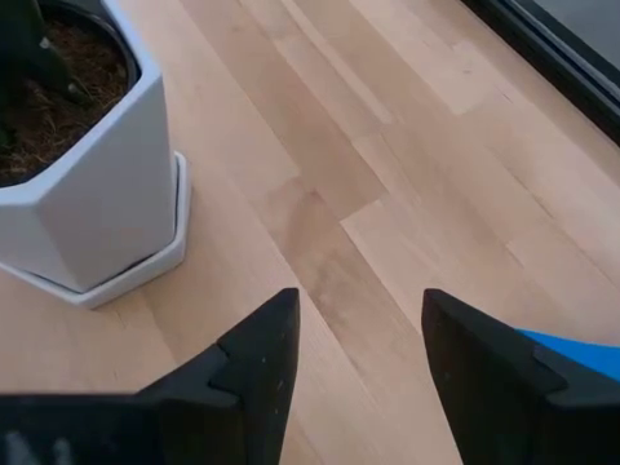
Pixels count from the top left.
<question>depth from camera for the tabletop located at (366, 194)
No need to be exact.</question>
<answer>approximately 32 centimetres</answer>
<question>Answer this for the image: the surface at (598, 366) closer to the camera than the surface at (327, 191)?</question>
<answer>yes</answer>
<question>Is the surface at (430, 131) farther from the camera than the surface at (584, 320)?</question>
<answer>yes</answer>
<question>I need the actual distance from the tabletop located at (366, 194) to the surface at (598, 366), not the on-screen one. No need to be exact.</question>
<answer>approximately 18 centimetres</answer>
